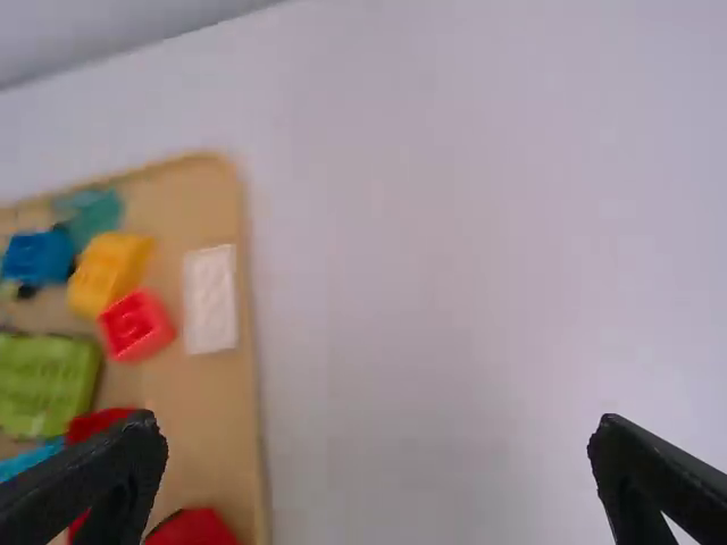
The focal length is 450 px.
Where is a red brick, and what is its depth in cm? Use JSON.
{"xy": [138, 325], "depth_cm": 25.8}
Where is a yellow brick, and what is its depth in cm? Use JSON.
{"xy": [109, 274], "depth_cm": 27.4}
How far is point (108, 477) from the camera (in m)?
0.08
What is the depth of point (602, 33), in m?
0.28
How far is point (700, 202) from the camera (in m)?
0.24
